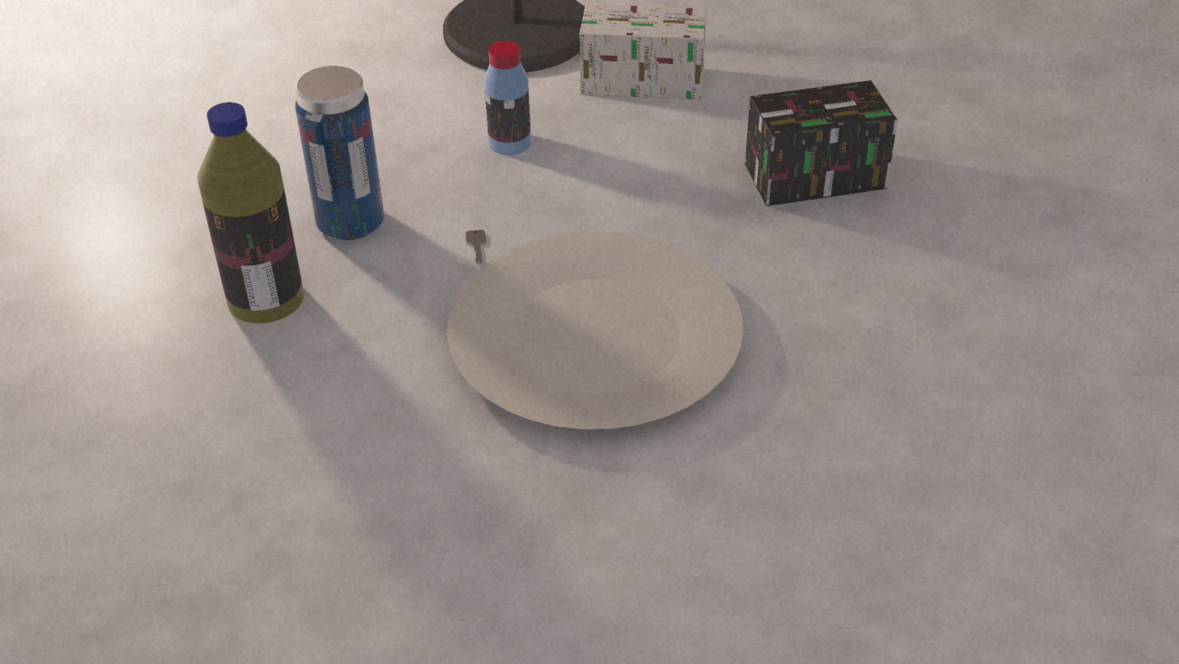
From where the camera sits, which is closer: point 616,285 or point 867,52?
point 616,285

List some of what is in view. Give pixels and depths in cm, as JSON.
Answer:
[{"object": "bottle", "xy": [248, 221], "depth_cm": 118.0}, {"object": "key", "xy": [476, 241], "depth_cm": 132.9}]

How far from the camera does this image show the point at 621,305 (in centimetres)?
125.9

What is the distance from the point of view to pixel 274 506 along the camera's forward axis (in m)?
1.10

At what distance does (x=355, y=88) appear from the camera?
49.06 inches

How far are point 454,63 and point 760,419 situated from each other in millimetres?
611

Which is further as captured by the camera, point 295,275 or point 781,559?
point 295,275

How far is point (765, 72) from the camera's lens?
1541 millimetres

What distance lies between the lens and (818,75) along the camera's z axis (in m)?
1.54

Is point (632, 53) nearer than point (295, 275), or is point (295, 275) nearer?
point (295, 275)

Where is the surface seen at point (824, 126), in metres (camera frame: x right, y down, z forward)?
(0.215, -0.188, 1.323)

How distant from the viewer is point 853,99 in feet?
4.45

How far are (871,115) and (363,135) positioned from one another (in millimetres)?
465

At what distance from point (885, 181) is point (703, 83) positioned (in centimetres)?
25.0

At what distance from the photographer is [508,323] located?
1242 millimetres

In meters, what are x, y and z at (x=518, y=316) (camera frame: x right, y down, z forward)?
(-0.062, -0.013, 1.250)

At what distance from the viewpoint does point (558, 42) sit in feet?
5.11

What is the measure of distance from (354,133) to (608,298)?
265 millimetres
